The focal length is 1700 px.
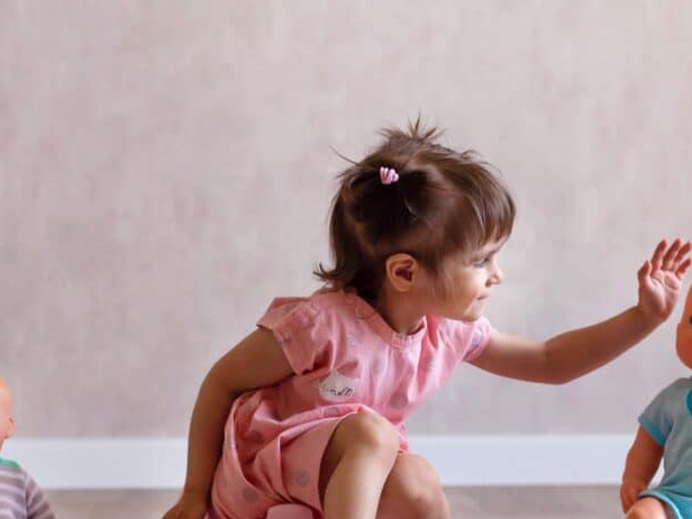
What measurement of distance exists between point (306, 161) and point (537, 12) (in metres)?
0.59

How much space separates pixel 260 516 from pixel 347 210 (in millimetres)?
376

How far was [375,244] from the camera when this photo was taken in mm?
1997

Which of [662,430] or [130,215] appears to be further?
[130,215]

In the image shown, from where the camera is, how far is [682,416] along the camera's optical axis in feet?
6.41

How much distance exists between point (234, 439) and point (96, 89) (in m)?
1.72

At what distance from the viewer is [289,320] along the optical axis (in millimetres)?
2010

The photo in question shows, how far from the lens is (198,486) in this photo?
6.61 ft

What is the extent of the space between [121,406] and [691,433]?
1853 mm

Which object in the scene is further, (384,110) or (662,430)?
(384,110)

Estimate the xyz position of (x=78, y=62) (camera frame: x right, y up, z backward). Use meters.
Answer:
(-0.56, 0.41, -3.58)

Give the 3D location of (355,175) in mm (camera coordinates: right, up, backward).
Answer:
(12, 100, -2025)

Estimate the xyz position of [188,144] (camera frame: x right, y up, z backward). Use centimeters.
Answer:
(-33, 24, -359)

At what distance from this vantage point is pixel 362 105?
362 centimetres

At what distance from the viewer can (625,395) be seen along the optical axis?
3.63 meters

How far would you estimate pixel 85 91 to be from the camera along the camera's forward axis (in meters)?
3.58

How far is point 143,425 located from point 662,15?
142cm

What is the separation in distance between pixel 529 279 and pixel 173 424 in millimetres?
819

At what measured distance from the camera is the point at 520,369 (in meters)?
2.17

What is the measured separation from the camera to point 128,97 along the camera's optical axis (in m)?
3.59
